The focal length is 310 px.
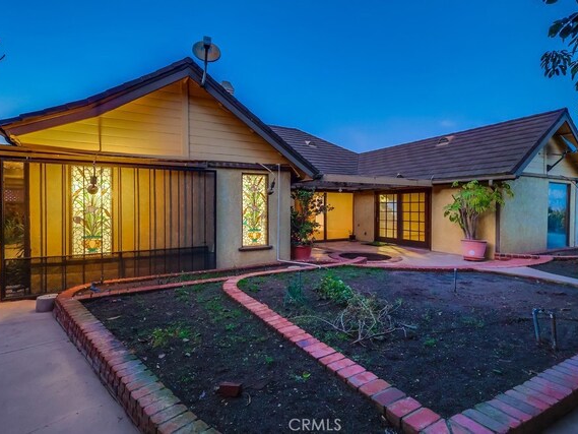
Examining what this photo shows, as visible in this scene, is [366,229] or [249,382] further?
[366,229]

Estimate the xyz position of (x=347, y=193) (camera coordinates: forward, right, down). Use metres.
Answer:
(15.06, 2.79, -1.11)

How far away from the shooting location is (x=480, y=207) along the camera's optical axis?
9.31 metres

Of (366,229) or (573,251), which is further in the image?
(366,229)

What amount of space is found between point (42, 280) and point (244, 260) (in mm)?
3863

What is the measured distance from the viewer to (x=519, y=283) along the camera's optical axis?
609 cm

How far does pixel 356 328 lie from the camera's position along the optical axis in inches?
136

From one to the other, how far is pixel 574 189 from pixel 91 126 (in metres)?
15.4

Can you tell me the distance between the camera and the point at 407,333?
3.42 metres

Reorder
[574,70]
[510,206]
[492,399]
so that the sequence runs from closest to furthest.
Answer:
1. [492,399]
2. [574,70]
3. [510,206]

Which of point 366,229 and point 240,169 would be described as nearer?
point 240,169

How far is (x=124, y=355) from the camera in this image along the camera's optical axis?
9.01 feet

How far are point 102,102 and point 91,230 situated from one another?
250 centimetres

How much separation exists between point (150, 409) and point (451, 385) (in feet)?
7.13

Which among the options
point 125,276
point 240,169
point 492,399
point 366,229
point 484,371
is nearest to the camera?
point 492,399

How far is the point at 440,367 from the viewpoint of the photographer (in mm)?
2720

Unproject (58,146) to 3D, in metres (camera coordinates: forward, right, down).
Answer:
(5.55, -4.17, -1.27)

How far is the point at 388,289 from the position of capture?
528 cm

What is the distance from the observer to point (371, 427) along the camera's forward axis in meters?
1.95

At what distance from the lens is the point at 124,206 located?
7033 millimetres

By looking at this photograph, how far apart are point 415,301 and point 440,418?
9.30 feet

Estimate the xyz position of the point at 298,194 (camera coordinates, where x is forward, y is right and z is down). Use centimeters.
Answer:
(908, 25, -65)

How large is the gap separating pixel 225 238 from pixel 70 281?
304 cm
